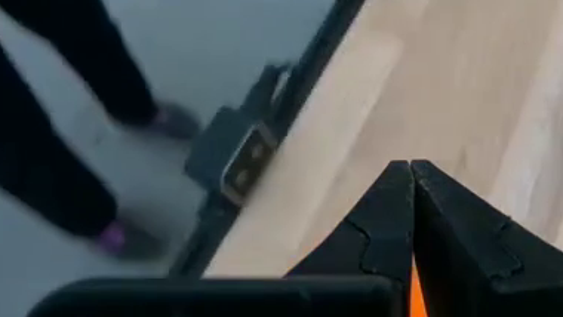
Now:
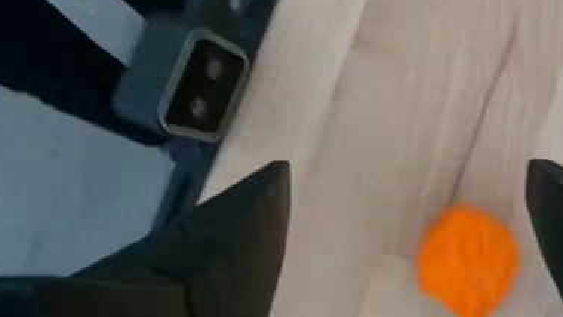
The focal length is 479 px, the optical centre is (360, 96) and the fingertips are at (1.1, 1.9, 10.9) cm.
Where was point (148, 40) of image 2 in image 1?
[219, 121]
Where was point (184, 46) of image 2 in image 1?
[248, 130]
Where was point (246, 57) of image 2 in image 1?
[274, 148]
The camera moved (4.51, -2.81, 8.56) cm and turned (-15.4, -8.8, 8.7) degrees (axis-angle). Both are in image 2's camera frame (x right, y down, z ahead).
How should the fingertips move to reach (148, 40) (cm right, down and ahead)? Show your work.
Match in image 1: (219, 121)
Lens distortion: small
With the camera's turn undone = (219, 121) rotated by (15.4, 8.8, -8.7) degrees = (290, 8)
Parallax in x = 290 - 148 = 142 px
Pixels from centre = 290 - 360 = -70 px
Depth = (focal length · move right - pixels from centre · move ahead) / parallax = (479 · 4.51 - (-70) · 8.56) / 142 = (2160.29 - (-599.2)) / 142 = 2759.49 / 142 = 19.4 cm
Right of the camera = (x - centre x) · depth / focal length = (148 - 360) · 19.4 / 479 = -8.6 cm
Down from the camera = (y - centre y) · depth / focal length = (40 - 96) · 19.4 / 479 = -2.3 cm
Offset = (right, down, depth) - fingertips = (-8.6, -2.3, 19.4) - (1.1, 1.9, 10.9) = (-9.7, -4.2, 8.5) cm
Between the fingers? no
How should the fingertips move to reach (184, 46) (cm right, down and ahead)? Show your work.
Match in image 1: (248, 130)
Lens distortion: small
With the camera's turn undone = (248, 130) rotated by (15.4, 8.8, -8.7) degrees = (319, 12)
Parallax in x = 319 - 184 = 135 px
Pixels from centre = 319 - 360 = -41 px
Depth = (focal length · move right - pixels from centre · move ahead) / parallax = (479 · 4.51 - (-41) · 8.56) / 135 = (2160.29 - (-350.96)) / 135 = 2511.25 / 135 = 18.6 cm
Right of the camera = (x - centre x) · depth / focal length = (184 - 360) · 18.6 / 479 = -6.8 cm
Down from the camera = (y - centre y) · depth / focal length = (46 - 96) · 18.6 / 479 = -1.9 cm
Offset = (right, down, depth) - fingertips = (-6.8, -1.9, 18.6) - (1.1, 1.9, 10.9) = (-7.9, -3.8, 7.7) cm
Between the fingers? no
